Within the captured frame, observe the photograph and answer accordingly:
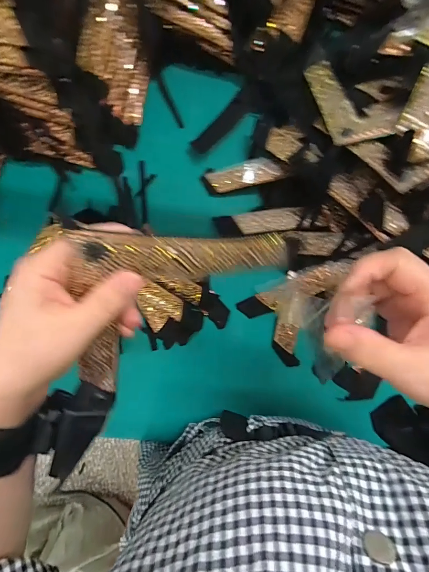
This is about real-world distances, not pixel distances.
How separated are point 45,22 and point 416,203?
0.48 m

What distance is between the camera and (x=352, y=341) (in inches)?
7.50

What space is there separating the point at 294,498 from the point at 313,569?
0.098 feet

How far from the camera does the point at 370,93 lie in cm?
37.9

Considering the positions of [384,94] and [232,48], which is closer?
[384,94]

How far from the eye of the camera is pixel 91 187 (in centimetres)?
45.8

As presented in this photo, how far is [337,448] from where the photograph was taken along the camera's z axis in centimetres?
22.2

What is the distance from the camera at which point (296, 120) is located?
1.416ft

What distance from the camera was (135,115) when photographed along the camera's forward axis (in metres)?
0.46

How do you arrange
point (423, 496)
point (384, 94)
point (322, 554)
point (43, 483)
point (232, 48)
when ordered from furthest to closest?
point (43, 483) > point (232, 48) > point (384, 94) > point (423, 496) > point (322, 554)

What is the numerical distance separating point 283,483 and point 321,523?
0.99 inches

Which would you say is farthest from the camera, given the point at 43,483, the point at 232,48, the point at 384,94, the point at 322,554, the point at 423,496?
the point at 43,483

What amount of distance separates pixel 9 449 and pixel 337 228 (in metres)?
0.40

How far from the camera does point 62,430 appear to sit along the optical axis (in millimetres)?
235

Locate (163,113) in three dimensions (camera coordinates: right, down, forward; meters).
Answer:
(-0.072, -0.242, 0.469)

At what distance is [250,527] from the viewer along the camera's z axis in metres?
0.16

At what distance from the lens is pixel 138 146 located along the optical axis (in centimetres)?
46.4

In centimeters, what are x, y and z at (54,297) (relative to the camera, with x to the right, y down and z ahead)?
(-9.6, 0.7, 20.1)

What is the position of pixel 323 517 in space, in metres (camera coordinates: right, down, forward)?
(0.055, 0.116, 0.167)

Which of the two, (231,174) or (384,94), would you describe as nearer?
(384,94)

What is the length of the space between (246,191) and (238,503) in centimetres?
38.1

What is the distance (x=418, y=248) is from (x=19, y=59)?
0.45 metres

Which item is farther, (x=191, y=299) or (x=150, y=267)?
(x=191, y=299)
